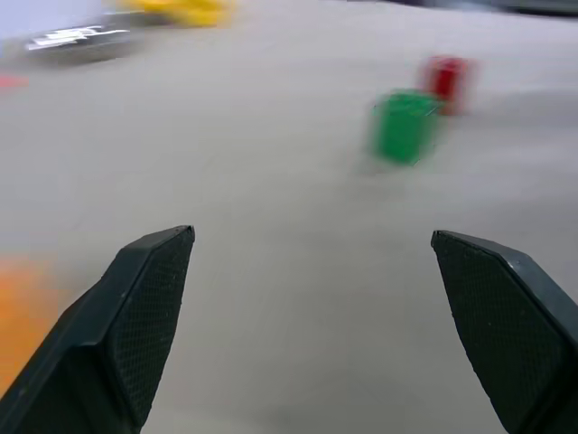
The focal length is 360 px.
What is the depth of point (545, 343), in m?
0.060
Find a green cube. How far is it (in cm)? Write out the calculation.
Position in the image: (404, 117)
Endpoints: (374, 120), (433, 132)
Span in the image = √((433 - 374)² + (132 - 120)²) = 60 px
Actual span ≈ 4.3 cm
Distance from the camera = focal length · actual span / span in the image = 360 · 4.3 / 60 = 25.8 cm
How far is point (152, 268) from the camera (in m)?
0.072
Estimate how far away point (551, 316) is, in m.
0.061
